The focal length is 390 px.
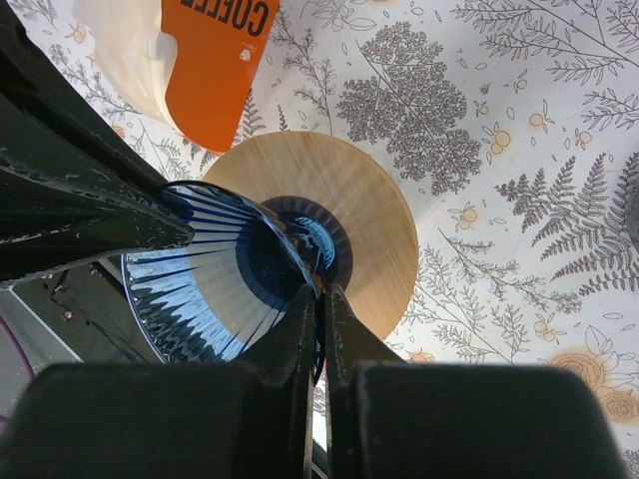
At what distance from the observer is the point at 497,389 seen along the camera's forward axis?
32 mm

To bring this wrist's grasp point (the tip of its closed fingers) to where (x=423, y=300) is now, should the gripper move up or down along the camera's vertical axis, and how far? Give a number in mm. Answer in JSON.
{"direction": "down", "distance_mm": 29}

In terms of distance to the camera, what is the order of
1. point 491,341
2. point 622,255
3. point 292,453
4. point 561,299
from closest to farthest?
point 292,453 < point 622,255 < point 561,299 < point 491,341

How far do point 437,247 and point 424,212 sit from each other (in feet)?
0.10

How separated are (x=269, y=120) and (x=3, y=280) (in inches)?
9.47

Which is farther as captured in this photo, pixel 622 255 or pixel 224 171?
pixel 622 255

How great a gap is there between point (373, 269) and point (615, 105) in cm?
21.2

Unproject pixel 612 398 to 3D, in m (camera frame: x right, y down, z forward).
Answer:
(0.228, 0.122, 0.305)

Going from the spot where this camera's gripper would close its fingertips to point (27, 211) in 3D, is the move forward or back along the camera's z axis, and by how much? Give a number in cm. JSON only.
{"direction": "back", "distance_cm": 3.9}

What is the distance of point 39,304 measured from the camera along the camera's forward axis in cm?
46.9

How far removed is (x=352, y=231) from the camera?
0.18 metres

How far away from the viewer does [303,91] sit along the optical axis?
1.027ft

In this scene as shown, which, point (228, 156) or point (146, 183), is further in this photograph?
point (228, 156)

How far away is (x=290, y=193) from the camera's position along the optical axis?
183 millimetres

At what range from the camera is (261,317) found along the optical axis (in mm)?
194

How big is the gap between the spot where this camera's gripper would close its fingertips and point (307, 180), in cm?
5.7

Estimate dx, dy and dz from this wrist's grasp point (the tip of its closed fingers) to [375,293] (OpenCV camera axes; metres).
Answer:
(0.026, 0.004, 0.033)

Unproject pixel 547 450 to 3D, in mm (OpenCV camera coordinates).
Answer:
(17, 16, 29)

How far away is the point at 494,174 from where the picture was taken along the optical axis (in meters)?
0.29

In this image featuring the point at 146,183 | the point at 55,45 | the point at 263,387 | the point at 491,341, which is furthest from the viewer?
the point at 55,45

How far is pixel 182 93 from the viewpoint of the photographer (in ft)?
0.86

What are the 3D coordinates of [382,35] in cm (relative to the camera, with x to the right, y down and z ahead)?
(4.4, -15.3, 28.5)

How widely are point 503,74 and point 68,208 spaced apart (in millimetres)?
275

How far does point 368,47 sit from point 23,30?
9.30 inches

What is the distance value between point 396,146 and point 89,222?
0.766 feet

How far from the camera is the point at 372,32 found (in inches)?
11.28
